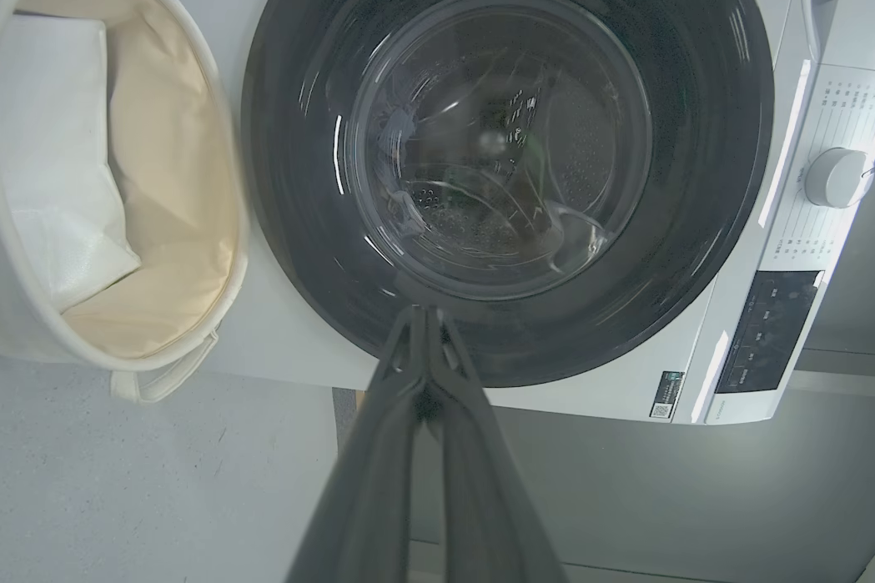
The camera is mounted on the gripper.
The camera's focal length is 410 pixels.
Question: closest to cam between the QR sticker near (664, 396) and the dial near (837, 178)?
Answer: the dial

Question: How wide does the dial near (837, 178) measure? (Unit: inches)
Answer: 2.2 inches

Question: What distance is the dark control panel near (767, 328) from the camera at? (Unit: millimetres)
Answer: 450 millimetres

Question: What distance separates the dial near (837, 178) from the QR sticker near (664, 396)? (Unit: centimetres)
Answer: 28.7 centimetres

